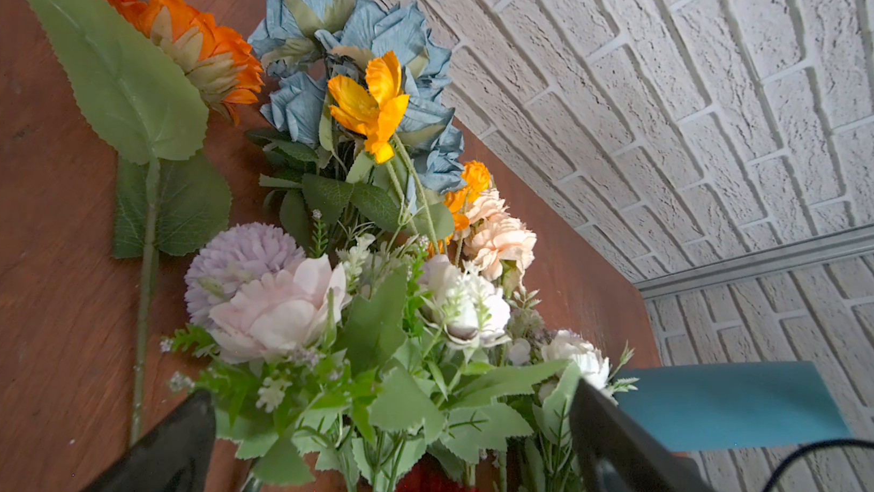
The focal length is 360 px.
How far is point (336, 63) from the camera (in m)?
0.253
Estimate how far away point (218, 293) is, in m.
0.174
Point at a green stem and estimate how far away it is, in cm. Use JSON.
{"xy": [148, 265], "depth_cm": 18.6}
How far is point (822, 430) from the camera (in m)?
0.381
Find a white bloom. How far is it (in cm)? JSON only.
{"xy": [469, 310], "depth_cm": 18.3}
